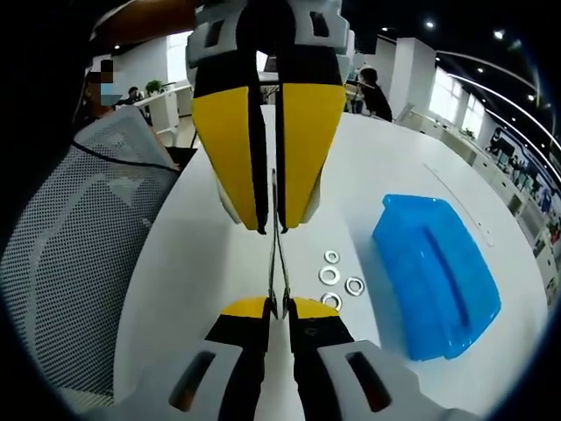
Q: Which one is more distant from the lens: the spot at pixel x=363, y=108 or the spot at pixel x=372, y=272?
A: The spot at pixel x=363, y=108.
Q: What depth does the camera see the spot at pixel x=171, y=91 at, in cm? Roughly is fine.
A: 234cm.
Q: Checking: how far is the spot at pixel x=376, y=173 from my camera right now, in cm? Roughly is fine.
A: 31cm.
